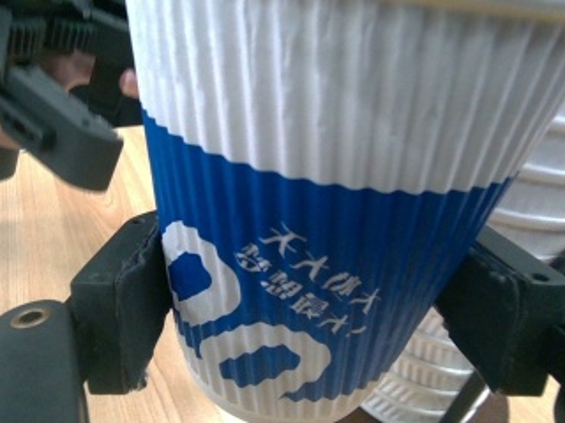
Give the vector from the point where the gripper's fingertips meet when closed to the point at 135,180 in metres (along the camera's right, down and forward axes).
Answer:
(-0.150, -0.037, 0.261)

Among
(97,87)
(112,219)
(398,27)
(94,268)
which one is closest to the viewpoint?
(398,27)

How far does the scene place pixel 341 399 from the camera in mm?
79

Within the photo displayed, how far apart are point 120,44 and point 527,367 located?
0.195 m

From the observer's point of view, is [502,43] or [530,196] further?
[530,196]

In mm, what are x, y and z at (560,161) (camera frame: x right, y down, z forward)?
(78, -14, 111)

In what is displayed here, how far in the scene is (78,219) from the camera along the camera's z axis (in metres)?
0.312

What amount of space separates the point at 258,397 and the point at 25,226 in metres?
0.299

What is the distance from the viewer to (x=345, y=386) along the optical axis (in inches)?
3.00

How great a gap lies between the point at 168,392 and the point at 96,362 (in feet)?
0.485

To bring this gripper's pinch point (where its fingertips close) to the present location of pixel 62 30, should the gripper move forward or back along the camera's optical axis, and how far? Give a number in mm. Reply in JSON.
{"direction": "forward", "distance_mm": 53}

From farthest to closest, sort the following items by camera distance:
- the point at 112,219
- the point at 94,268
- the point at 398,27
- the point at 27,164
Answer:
the point at 27,164, the point at 112,219, the point at 94,268, the point at 398,27

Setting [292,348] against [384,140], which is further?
[292,348]

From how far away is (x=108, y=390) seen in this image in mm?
66

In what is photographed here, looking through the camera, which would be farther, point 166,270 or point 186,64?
point 166,270

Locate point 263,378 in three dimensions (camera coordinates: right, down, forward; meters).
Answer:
(-0.004, 0.032, 0.073)

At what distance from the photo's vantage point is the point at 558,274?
0.230ft

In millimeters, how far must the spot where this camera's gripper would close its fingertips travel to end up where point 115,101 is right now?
143

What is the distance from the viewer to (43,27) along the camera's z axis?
153mm

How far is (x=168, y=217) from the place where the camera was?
0.065 meters

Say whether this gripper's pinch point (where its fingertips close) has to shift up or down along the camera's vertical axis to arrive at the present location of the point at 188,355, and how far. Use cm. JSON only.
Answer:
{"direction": "down", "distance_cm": 2.5}

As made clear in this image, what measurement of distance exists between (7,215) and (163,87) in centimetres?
33.1

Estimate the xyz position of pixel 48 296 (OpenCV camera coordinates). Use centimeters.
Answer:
(-15.1, 5.5, 24.0)

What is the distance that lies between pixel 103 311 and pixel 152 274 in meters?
0.013

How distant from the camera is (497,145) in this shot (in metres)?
0.051

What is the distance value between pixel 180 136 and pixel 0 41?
11.3 cm

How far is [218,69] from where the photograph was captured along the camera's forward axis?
0.149ft
